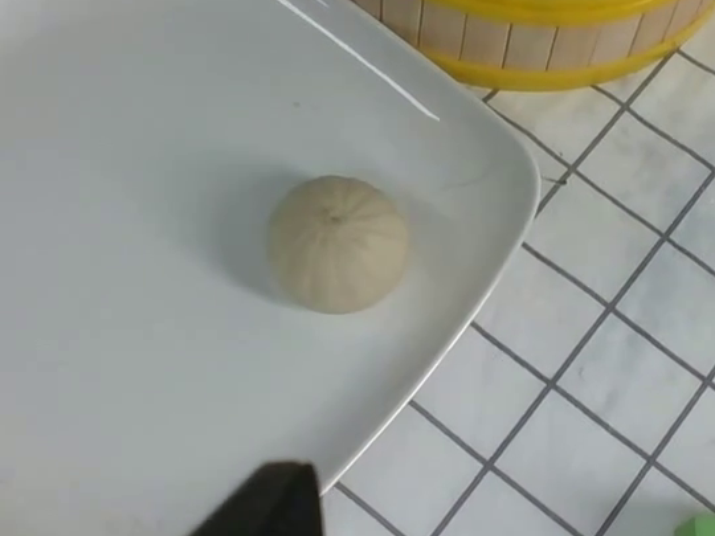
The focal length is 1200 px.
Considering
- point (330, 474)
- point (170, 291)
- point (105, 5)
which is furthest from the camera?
point (105, 5)

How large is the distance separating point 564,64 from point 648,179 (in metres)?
0.06

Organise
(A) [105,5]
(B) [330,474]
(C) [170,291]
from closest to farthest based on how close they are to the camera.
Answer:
(B) [330,474]
(C) [170,291]
(A) [105,5]

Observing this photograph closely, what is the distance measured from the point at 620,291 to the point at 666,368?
36 millimetres

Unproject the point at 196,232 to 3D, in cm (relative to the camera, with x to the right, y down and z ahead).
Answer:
(-6.2, -1.4, 48.2)

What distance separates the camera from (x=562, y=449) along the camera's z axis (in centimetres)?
45.0

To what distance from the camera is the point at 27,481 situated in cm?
44.9

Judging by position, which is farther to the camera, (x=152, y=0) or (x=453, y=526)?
(x=152, y=0)

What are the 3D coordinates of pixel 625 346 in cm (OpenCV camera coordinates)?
(10.5, 3.1, 46.6)

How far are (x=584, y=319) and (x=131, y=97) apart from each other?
20.4 cm

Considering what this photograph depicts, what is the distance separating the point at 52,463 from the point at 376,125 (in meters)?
0.18

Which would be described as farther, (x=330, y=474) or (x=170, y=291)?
(x=170, y=291)

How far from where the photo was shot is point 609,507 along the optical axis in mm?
442

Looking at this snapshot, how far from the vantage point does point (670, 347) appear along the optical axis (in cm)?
46.5

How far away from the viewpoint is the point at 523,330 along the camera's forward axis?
0.47 metres

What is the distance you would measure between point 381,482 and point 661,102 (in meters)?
0.20

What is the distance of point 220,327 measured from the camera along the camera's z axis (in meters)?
0.47

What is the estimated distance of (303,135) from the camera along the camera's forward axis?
496 mm

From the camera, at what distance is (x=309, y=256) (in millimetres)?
440

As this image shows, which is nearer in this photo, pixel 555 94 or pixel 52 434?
pixel 52 434

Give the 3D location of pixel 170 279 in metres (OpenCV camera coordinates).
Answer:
(-0.071, 0.004, 0.475)

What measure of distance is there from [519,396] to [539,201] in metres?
0.08

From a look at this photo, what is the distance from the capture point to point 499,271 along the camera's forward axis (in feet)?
1.49
